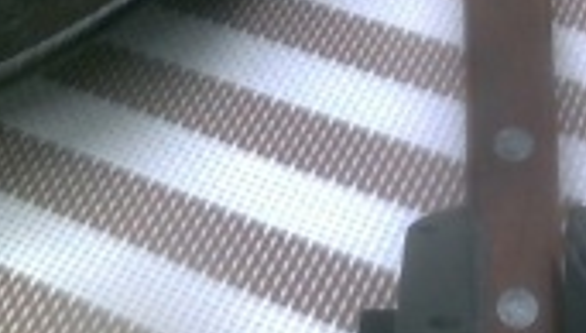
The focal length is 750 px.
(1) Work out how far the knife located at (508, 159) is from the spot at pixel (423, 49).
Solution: Around 44 mm
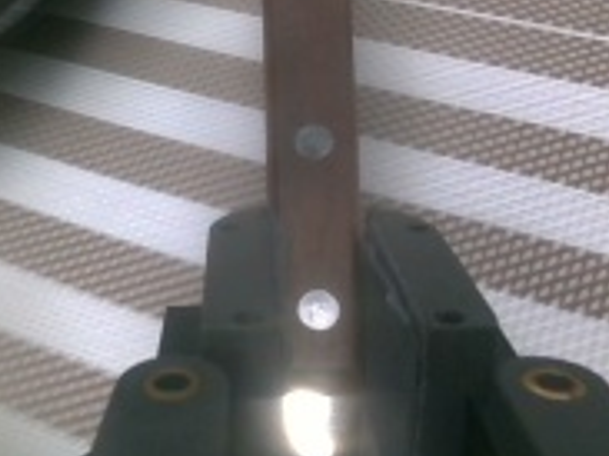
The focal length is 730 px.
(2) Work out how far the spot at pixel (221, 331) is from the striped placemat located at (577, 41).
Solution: Around 99 mm
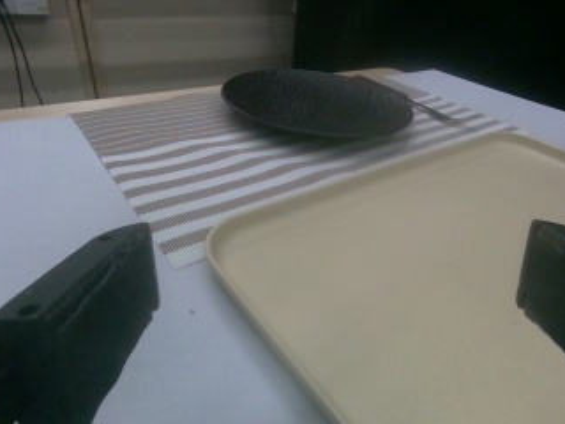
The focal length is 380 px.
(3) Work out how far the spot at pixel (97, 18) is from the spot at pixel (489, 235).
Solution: Around 1459 mm
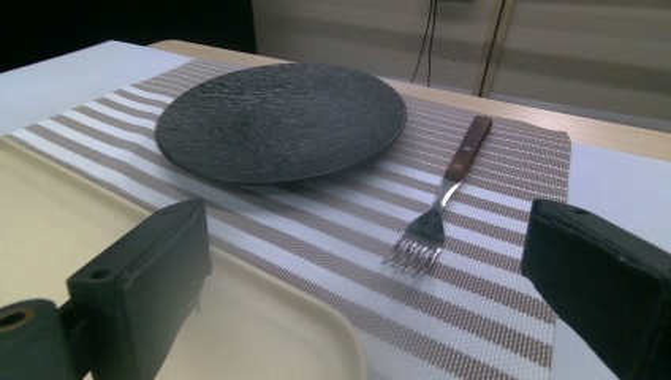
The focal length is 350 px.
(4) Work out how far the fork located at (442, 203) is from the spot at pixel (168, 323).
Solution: Around 189 mm
